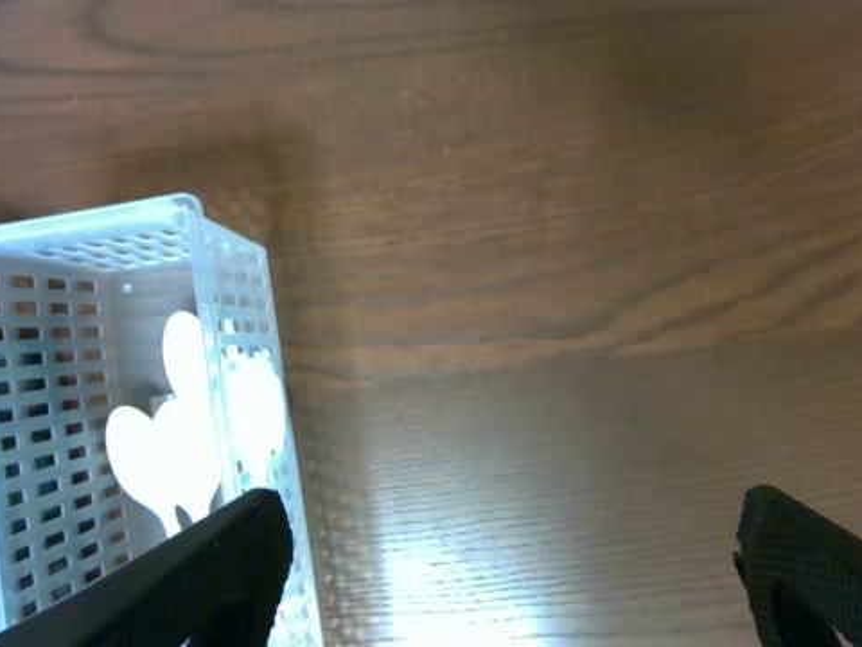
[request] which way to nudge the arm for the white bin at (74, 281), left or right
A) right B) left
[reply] B
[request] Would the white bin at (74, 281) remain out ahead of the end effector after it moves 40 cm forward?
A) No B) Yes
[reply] A
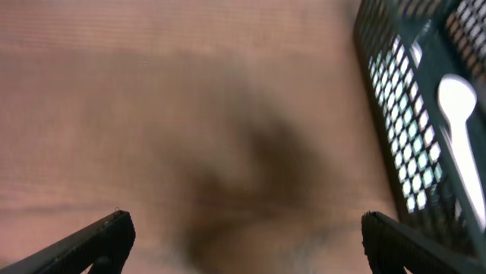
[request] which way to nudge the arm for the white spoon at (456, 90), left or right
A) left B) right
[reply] B
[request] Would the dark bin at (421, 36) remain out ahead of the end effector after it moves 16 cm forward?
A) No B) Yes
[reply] B
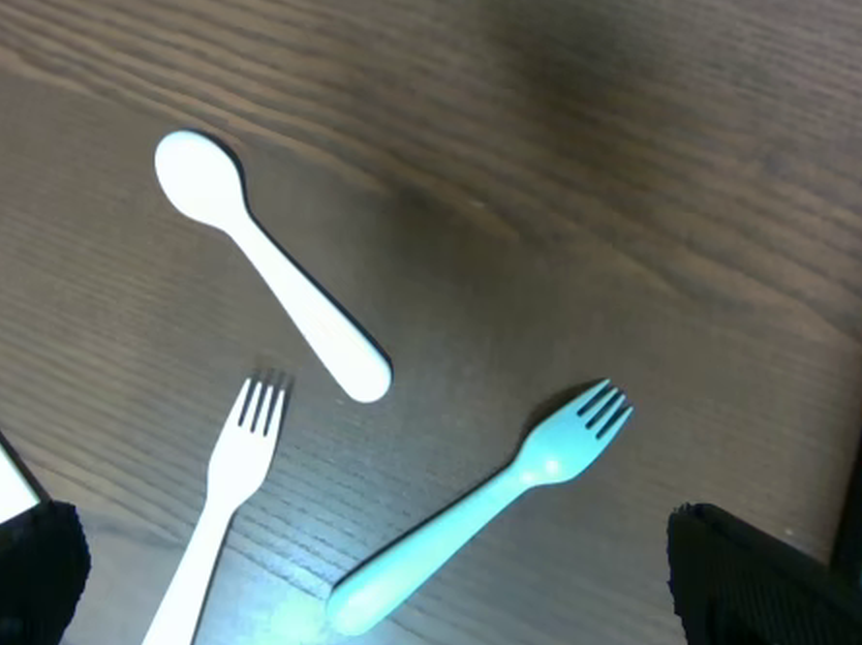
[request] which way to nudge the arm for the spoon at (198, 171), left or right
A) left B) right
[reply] A
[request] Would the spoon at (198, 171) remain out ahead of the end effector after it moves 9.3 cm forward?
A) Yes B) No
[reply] A
